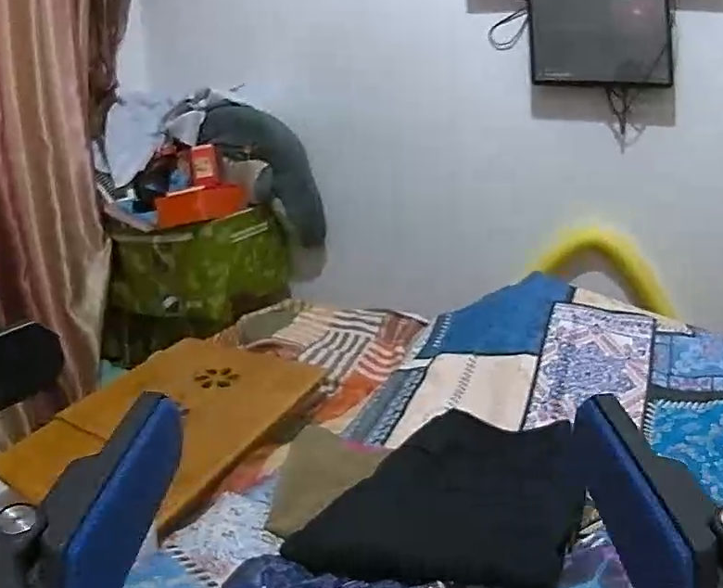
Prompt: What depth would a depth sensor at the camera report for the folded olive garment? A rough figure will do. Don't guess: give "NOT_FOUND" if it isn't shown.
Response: 2 feet

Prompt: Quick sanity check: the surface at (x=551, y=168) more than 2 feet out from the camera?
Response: yes

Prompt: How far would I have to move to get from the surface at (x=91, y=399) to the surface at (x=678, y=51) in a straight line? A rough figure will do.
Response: 5 feet

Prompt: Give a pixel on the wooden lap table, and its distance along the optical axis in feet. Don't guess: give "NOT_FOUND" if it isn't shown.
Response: (x=207, y=411), 3 feet

